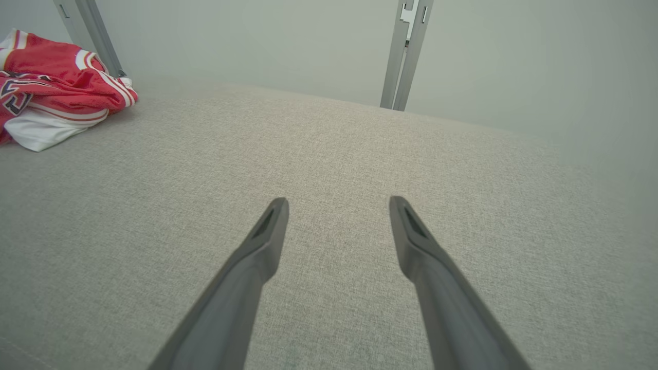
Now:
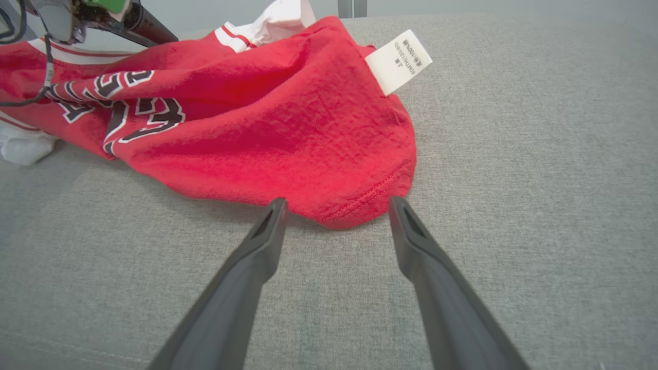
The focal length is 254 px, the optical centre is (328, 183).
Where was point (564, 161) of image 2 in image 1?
[577, 315]
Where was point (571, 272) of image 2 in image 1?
out of view
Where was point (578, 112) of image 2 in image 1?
[593, 266]
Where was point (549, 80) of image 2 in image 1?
[571, 226]
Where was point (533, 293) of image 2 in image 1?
out of view
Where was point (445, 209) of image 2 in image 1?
hidden
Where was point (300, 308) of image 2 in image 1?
out of view
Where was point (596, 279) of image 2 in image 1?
out of view
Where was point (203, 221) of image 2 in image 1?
hidden
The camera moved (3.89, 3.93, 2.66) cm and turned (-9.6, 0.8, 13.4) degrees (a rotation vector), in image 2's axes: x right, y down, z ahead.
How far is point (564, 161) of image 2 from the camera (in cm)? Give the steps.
Match in image 1: (577, 315)
Lens distortion: too large to triangulate
Depth ≈ 17.6 cm
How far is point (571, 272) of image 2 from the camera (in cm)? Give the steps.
Match in image 1: out of view, so can't triangulate
Depth ≈ 13.9 cm
